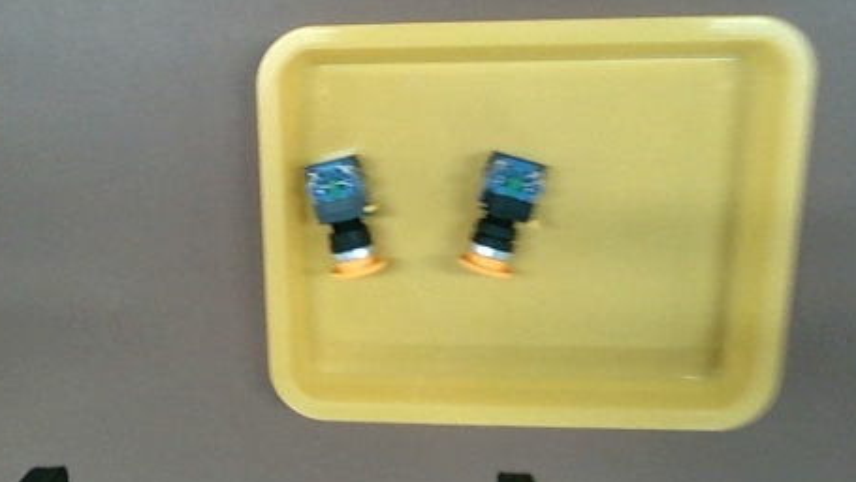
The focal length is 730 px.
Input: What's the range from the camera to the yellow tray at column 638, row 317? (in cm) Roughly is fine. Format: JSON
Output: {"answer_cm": 50}
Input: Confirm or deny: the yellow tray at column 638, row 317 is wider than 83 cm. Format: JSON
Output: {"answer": false}
